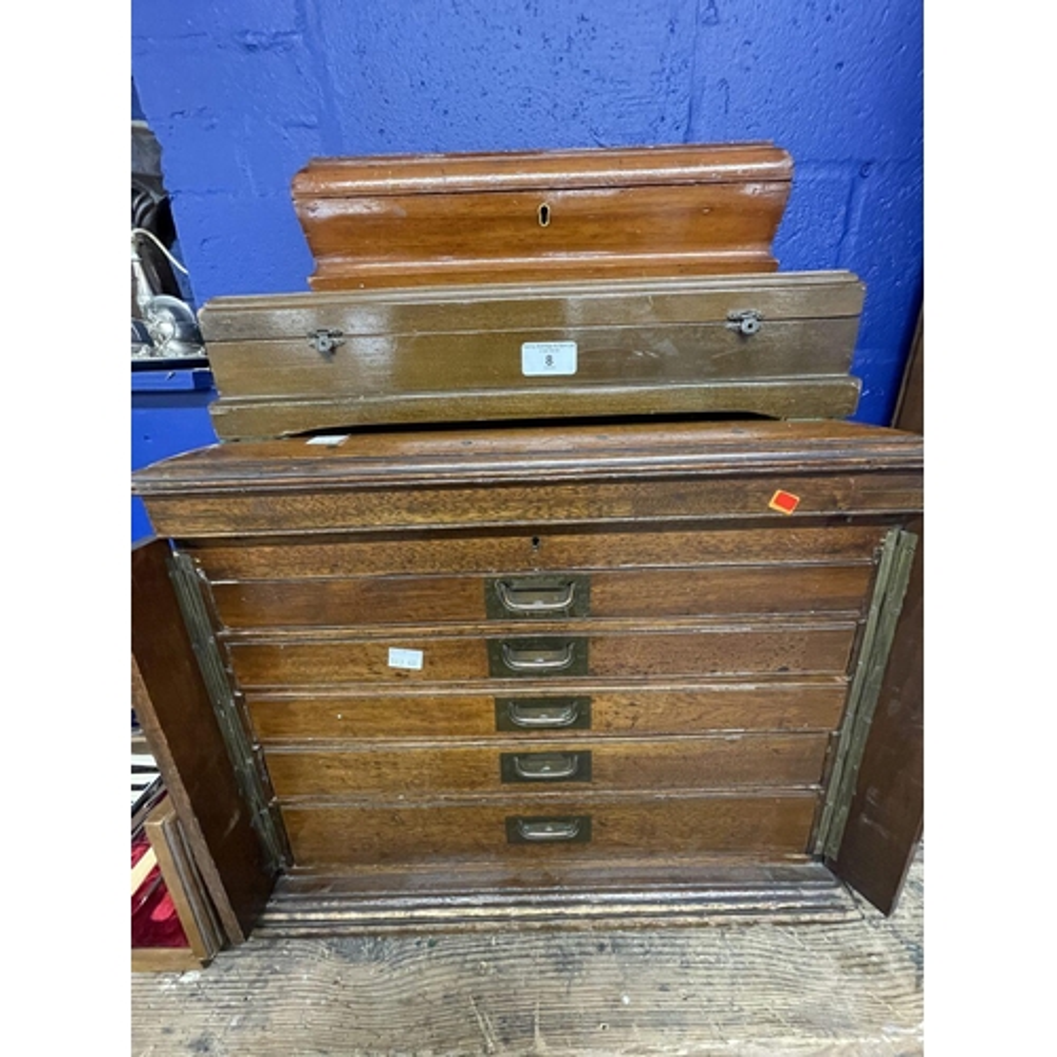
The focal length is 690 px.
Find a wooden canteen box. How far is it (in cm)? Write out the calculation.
Location: (538, 354)
Edge pixels: (214, 366), (855, 341)
Span in the image = sqrt((855 - 214)^2 + (366 - 341)^2) = 641 px
Real span ≈ 39.3 cm
Depth = focal length * real span / span in the image = 690 * 39.3 / 641 = 42.3 cm
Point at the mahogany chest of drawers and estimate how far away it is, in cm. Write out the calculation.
Location: (533, 669)
Edge pixels: (134, 681), (907, 662)
Span in the image = sqrt((907 - 134)^2 + (681 - 662)^2) = 773 px
Real span ≈ 47.6 cm
Depth = focal length * real span / span in the image = 690 * 47.6 / 773 = 42.5 cm
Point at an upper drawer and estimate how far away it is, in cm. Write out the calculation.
Location: (544, 597)
Edge pixels: (220, 603), (867, 584)
Span in the image = sqrt((867 - 220)^2 + (603 - 584)^2) = 647 px
Real span ≈ 38.3 cm
Depth = focal length * real span / span in the image = 690 * 38.3 / 647 = 40.8 cm
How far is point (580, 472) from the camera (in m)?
0.367
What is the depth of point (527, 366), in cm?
42.6
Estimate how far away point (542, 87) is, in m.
0.538
